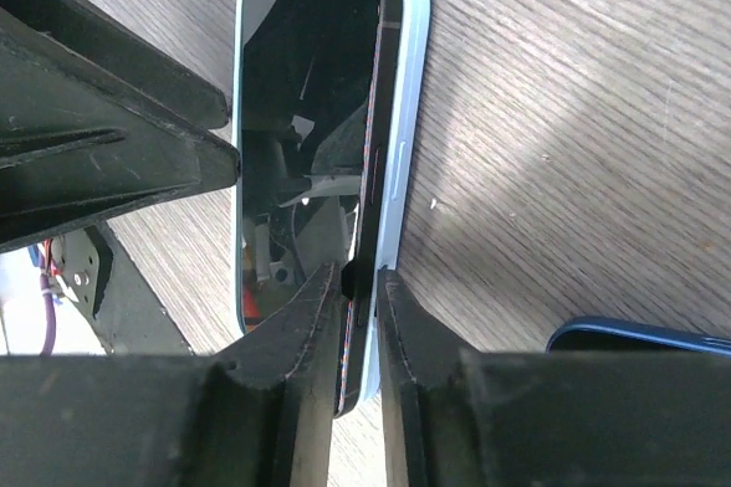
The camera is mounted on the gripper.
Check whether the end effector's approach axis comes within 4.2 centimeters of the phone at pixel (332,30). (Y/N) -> N
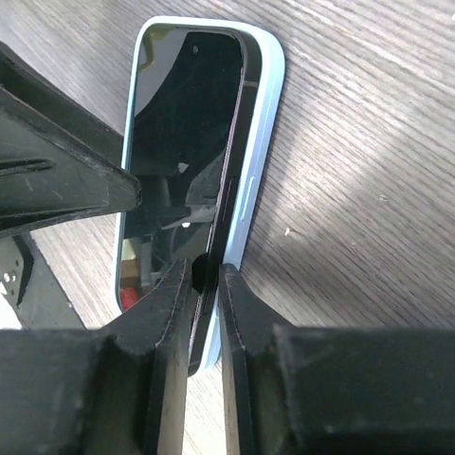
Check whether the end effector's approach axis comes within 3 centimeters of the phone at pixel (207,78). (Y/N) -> N
